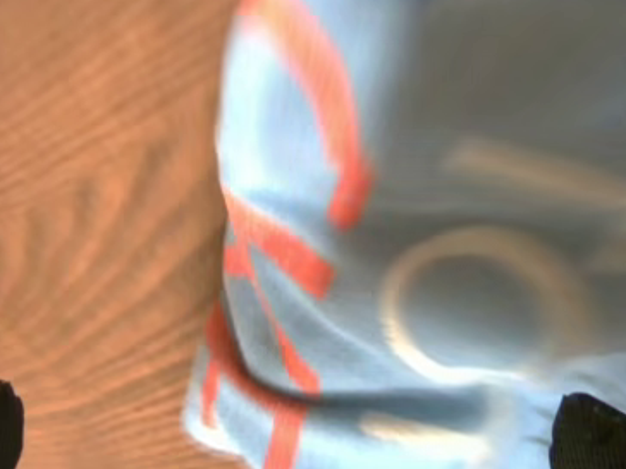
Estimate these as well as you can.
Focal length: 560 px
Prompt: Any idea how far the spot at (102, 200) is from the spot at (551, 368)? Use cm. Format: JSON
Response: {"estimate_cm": 14.0}

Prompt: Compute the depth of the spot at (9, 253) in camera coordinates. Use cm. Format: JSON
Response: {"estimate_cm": 20.9}

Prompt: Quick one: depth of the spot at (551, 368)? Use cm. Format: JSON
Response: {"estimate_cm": 14.2}

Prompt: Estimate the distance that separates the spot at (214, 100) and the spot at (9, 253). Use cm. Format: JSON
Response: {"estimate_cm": 11.7}

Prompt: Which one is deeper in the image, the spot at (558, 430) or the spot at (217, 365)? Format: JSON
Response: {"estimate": "spot at (217, 365)"}

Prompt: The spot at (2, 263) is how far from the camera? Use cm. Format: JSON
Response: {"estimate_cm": 21.3}

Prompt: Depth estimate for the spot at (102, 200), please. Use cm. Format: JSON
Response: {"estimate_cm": 17.9}

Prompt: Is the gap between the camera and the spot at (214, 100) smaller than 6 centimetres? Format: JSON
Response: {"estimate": false}

